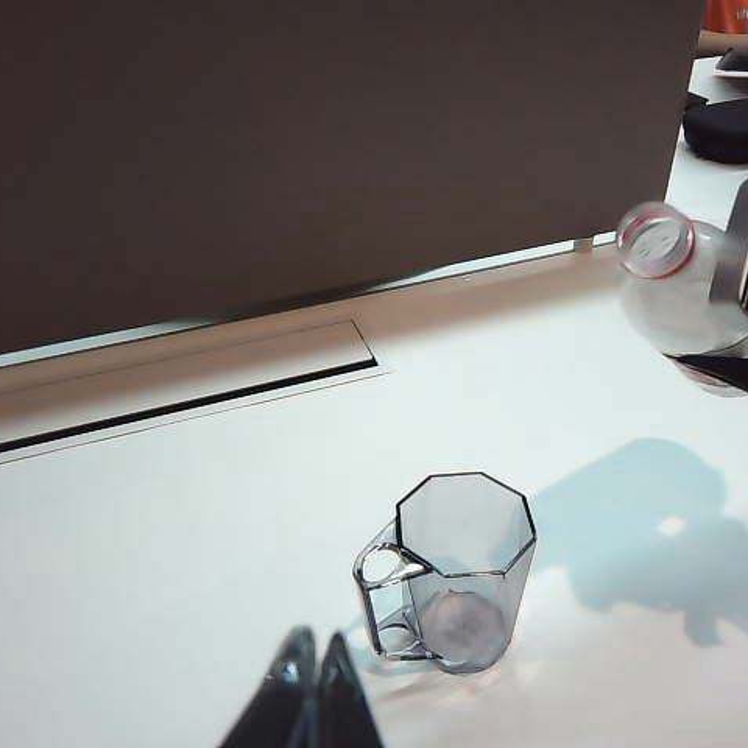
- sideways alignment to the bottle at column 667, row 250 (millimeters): right: 131
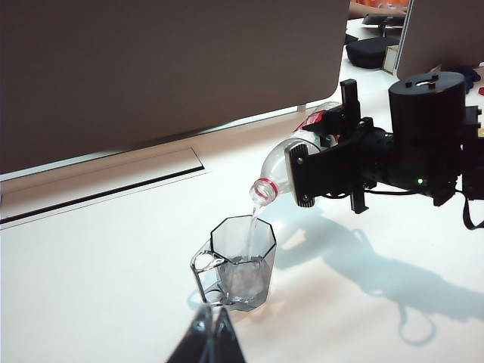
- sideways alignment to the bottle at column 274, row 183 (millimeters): right: 38
